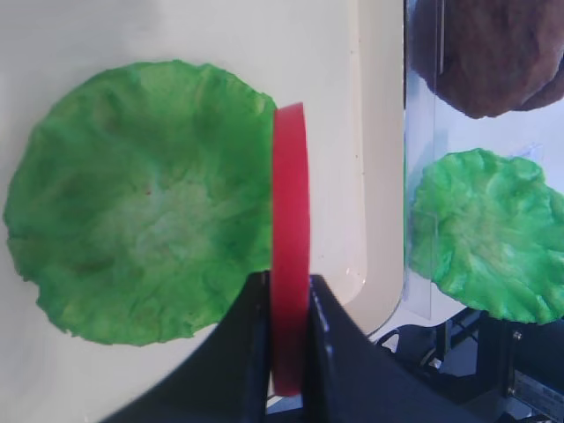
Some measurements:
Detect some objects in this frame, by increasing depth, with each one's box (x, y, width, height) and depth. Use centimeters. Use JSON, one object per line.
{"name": "green lettuce leaf", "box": [4, 61, 271, 284], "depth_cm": 17.0}
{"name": "white tray", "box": [0, 0, 403, 423], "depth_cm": 23.1}
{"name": "green lettuce leaf", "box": [410, 149, 154, 174], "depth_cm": 27.1}
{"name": "clear plastic container", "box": [402, 0, 162, 319], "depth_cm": 29.7}

